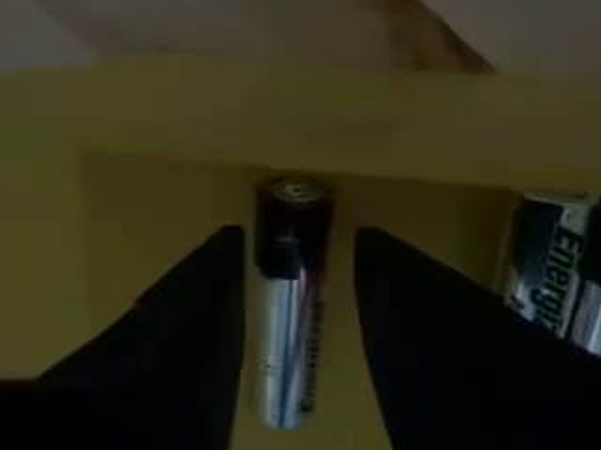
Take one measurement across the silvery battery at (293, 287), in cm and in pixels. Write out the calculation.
True size ≈ 4.8 cm
Endpoints: (293, 176), (293, 428)
Apparent size = 428 − 176 = 252 px
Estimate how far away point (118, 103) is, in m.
0.114
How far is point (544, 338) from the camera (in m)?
0.063
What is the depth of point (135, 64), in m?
0.116
